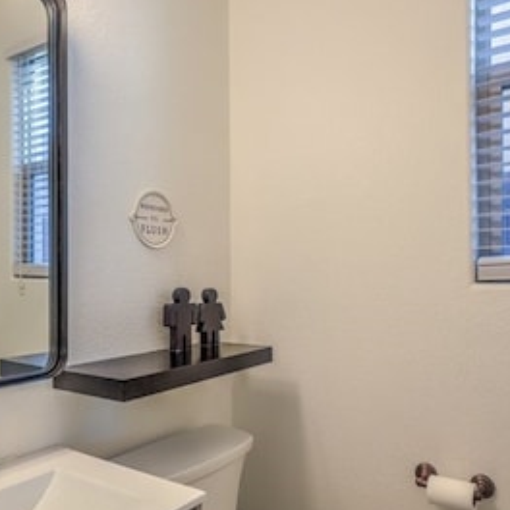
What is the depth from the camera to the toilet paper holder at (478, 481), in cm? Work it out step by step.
Opposite edges: (413, 475), (495, 491)
Physical size across the line of sight ≈ 22.0 cm
Size in the image = √((495 − 413)² + (491 − 475)²) = 84 px
Focal length ≈ 500 px
Depth = focal length × physical size ÷ size in the image = 500 × 22.0 ÷ 84 = 131.0 cm
